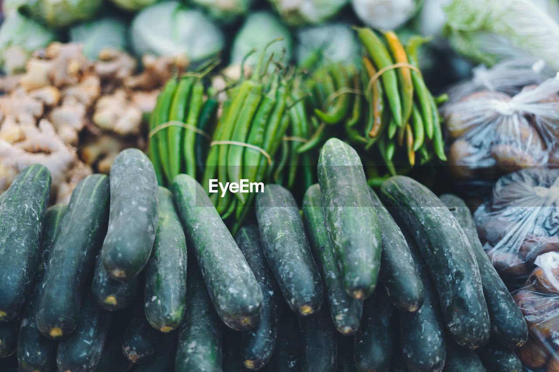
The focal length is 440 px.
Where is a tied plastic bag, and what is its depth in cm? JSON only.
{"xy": [502, 77], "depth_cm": 67.1}
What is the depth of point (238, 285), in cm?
39.2
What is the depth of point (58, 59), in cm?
72.8
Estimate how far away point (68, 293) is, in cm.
38.9
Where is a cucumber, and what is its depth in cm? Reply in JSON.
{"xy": [443, 258], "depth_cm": 42.0}
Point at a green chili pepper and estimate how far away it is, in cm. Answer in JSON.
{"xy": [383, 63], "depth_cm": 61.9}
